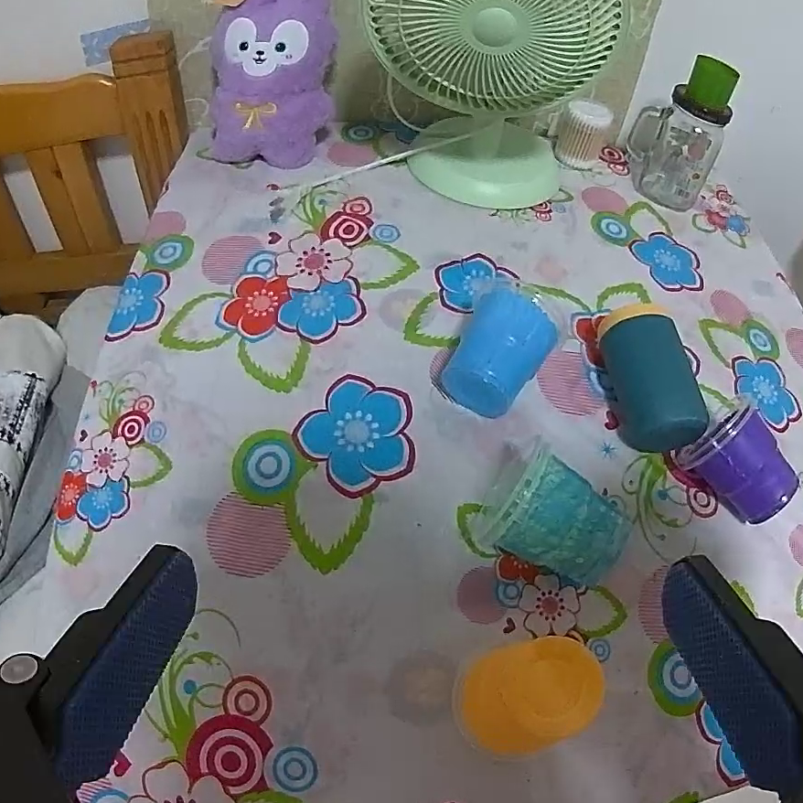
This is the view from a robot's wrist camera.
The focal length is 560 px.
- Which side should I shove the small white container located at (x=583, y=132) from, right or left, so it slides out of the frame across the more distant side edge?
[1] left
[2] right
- 2
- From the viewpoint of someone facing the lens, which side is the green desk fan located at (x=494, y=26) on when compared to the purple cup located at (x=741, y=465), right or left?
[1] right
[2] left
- 1
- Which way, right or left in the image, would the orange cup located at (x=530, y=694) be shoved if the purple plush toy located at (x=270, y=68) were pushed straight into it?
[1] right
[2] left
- 1
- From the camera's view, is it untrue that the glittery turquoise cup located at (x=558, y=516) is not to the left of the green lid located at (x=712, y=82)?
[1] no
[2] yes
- 2
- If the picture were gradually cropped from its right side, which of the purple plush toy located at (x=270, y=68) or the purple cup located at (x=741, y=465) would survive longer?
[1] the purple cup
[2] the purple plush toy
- 2
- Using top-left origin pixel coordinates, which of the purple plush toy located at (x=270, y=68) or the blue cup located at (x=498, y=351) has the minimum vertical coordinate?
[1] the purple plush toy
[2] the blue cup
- 1
